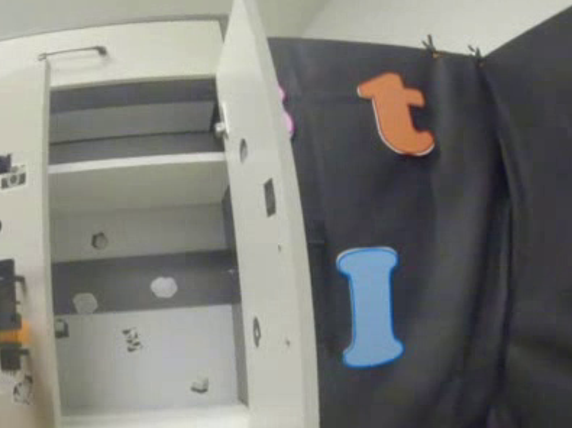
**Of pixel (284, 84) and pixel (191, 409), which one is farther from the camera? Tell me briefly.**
Between pixel (284, 84) and pixel (191, 409), the one that lies farther from the camera is pixel (284, 84).

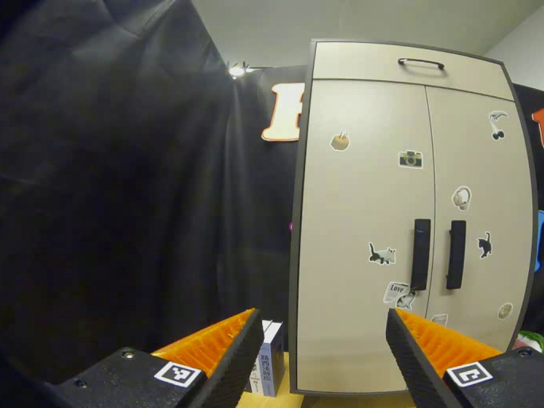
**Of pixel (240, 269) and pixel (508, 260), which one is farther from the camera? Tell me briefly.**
Between pixel (240, 269) and pixel (508, 260), the one that lies farther from the camera is pixel (240, 269).

